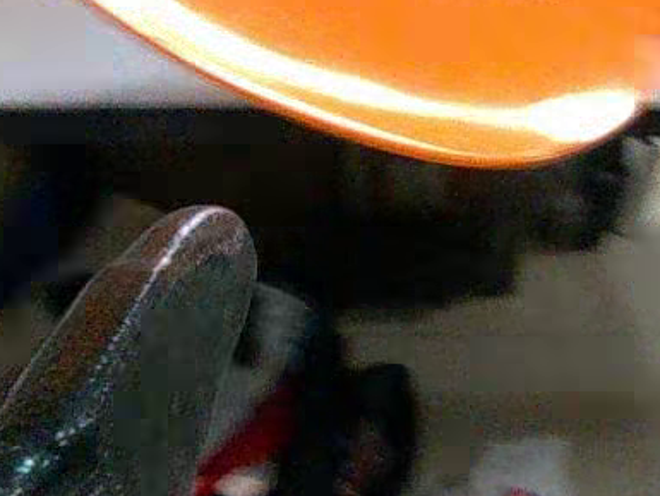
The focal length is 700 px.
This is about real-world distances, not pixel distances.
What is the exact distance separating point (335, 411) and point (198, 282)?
77.1cm

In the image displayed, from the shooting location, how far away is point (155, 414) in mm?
76

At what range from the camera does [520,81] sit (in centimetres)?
19.0

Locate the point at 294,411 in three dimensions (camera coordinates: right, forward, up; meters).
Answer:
(-0.039, 0.816, -0.183)

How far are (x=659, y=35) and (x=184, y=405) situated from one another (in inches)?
8.02

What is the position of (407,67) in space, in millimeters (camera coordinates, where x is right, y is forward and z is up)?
(20, 172, 46)

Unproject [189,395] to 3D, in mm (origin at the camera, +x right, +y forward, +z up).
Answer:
(-16, 86, -17)

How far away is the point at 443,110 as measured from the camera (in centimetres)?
17.2

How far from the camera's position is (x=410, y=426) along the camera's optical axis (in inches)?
34.09

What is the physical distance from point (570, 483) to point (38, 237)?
0.728 metres

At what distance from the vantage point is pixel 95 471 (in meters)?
0.065

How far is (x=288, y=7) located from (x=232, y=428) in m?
0.673

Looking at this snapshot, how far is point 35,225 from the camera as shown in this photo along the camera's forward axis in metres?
0.896

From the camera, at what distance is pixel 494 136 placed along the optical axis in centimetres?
17.6

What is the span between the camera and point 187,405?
8.5cm

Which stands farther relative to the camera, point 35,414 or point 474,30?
point 474,30

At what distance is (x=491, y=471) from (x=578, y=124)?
768 millimetres

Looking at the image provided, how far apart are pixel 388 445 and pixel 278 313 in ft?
0.668

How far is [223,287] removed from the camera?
9.5 centimetres
